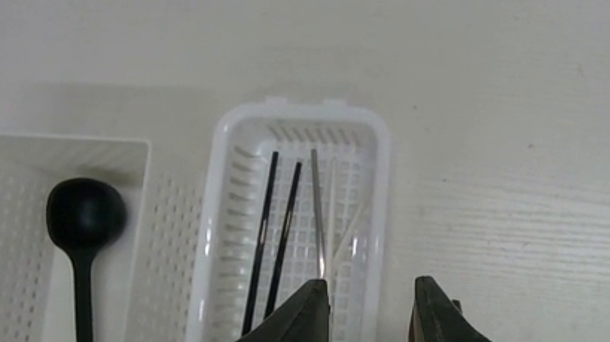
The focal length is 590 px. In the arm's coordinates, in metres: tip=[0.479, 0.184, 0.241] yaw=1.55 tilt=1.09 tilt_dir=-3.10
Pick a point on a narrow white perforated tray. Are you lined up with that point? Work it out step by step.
Narrow white perforated tray: at (350, 136)
Where the gripper would land if it went straight down: (427, 321)
Offset right in the image ≈ -0.042 m
Offset up in the image ≈ 0.111 m
Image right, in the arm's axes = (cos(yaw), sin(yaw)) = (cos(1.55), sin(1.55)) = (0.021, 1.000)
Image up, in the arm's axes = (-sin(yaw), cos(yaw)) = (-1.000, 0.021)
Move = offset right * image right + offset up * image up = -0.042 * (0.021, 1.000) + 0.111 * (-1.000, 0.021) = (-0.112, -0.040) m
Target = tip + move = (0.479, 0.184) + (-0.112, -0.040) = (0.367, 0.144) m
Distance to move = sqrt((-0.112)^2 + (-0.040)^2) = 0.119 m
Lined up (within 0.02 m)? 0.119 >= 0.02, so no
